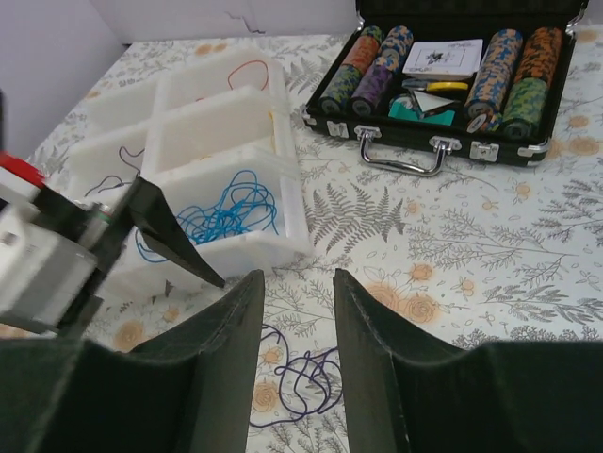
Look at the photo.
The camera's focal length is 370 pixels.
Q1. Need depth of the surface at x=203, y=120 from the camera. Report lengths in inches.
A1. 20.1 inches

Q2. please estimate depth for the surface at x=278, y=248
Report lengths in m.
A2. 0.378 meters

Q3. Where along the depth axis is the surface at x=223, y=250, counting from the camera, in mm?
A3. 364 millimeters

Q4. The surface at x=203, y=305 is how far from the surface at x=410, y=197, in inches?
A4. 10.6 inches

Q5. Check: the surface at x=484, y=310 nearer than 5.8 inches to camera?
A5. no

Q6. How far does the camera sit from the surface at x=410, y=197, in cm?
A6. 42.9 centimeters

